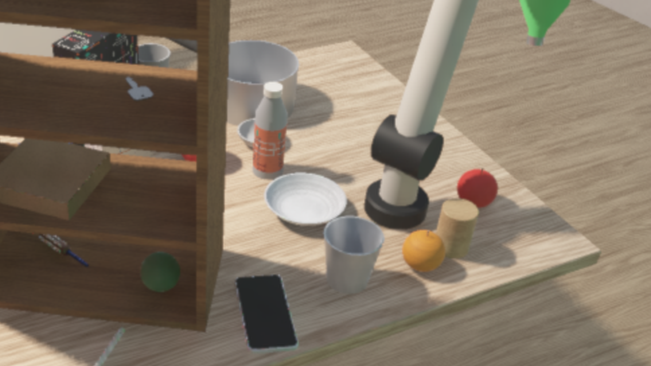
the bowl at (304, 198) distance from point (69, 55): 0.5 m.
point (249, 69) distance from point (110, 183): 0.6 m.
the cup at (355, 240) distance from point (16, 291): 0.5 m.
